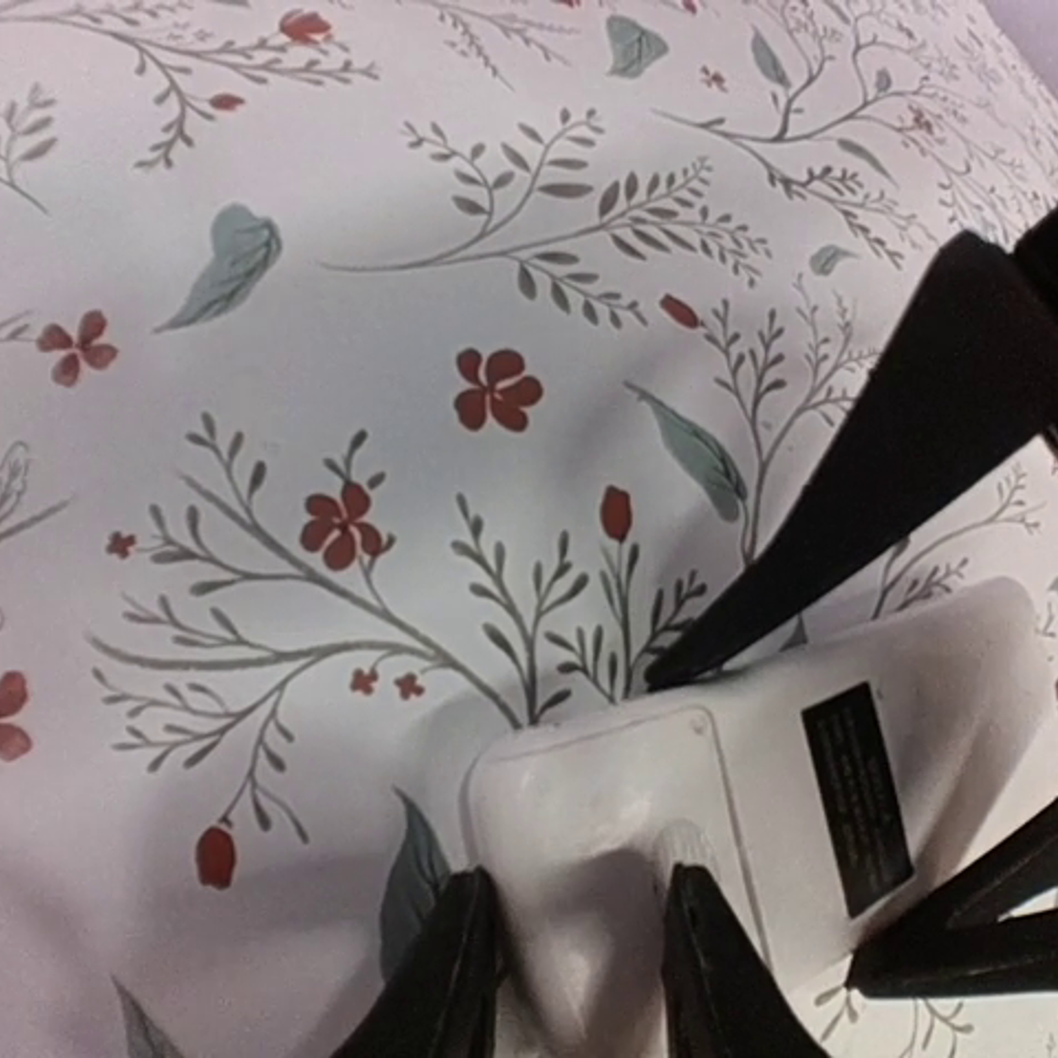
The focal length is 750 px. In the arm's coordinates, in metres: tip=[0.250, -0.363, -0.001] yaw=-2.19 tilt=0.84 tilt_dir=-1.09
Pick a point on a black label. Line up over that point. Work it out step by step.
Black label: pixel (845, 748)
Going straight down, the gripper lands at: (579, 907)
Offset right in the image: about 0.044 m
Offset up in the image: about 0.021 m
Image right, in the arm's axes = (cos(yaw), sin(yaw)) = (cos(-2.19), sin(-2.19)) = (-0.580, -0.814)
Image up, in the arm's axes = (-sin(yaw), cos(yaw)) = (0.814, -0.580)
Move = offset right * image right + offset up * image up = 0.044 * (-0.580, -0.814) + 0.021 * (0.814, -0.580) = (-0.008, -0.048) m
Goal = tip + move = (0.250, -0.363) + (-0.008, -0.048) = (0.242, -0.411) m
Length of the move = sqrt((-0.008)^2 + (-0.048)^2) = 0.049 m
Lined up before moving (within 0.02 m)? 0.049 >= 0.02, so no
